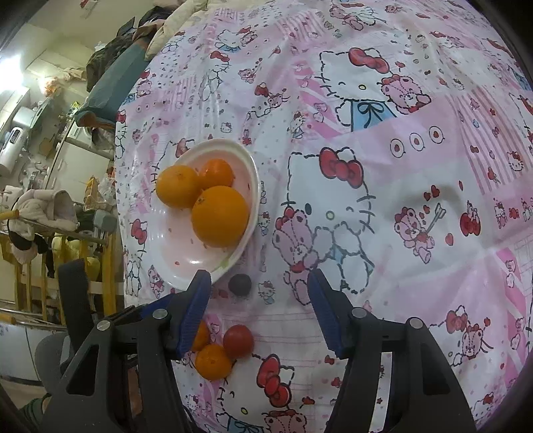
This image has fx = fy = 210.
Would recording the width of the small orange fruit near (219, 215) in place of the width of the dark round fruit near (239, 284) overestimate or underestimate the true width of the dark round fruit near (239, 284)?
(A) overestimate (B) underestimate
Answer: A
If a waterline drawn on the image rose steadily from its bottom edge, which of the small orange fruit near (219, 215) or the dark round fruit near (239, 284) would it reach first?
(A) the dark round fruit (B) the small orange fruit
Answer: A
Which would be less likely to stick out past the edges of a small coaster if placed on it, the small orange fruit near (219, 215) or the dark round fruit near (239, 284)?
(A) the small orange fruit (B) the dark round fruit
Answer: B
